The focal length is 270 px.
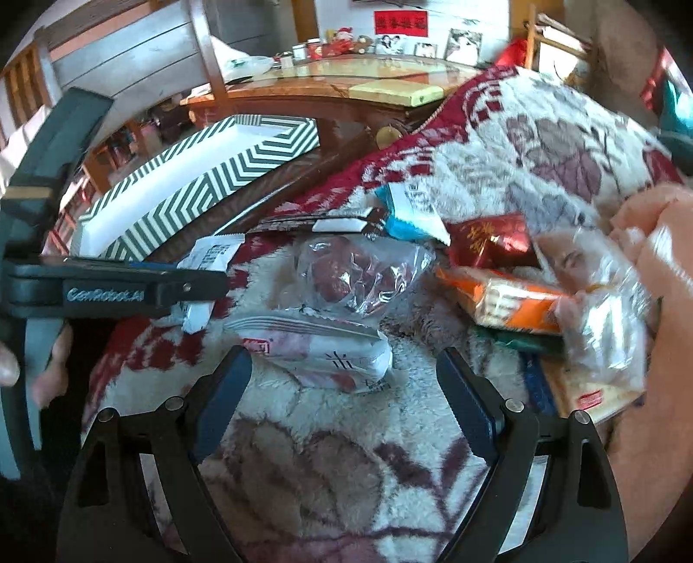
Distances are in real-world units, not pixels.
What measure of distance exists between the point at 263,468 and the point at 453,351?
0.111m

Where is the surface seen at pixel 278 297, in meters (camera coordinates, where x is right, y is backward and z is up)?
(-0.044, -0.178, -0.010)

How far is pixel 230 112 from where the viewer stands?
0.471 metres

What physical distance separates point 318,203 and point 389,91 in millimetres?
396

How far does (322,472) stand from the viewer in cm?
10.9

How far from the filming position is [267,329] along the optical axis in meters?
0.118

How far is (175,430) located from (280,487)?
80 millimetres

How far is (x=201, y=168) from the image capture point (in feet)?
1.046

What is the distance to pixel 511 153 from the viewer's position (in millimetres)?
303

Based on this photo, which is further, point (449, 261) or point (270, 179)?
point (270, 179)

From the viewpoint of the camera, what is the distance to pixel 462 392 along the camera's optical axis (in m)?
0.082

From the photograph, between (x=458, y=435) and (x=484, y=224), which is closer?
(x=458, y=435)

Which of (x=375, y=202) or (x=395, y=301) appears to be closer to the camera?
(x=395, y=301)

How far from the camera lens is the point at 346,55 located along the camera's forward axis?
4.952ft

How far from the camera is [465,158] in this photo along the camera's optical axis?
27.7cm

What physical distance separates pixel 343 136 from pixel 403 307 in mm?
274

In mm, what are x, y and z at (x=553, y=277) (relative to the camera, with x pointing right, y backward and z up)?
(142, -140, 4)

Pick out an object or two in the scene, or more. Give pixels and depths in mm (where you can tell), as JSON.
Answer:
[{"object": "red packet", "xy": [489, 238], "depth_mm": 150}, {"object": "tray", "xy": [216, 181], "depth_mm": 225}, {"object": "orange packet", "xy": [510, 303], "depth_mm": 103}, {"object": "glass-topped table", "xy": [337, 82]}]
